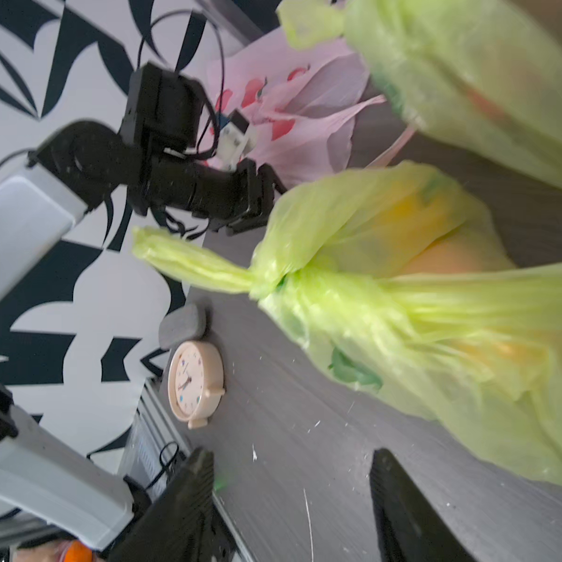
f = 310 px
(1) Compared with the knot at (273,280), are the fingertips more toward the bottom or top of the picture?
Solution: bottom
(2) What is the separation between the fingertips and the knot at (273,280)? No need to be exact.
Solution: roughly 11 centimeters
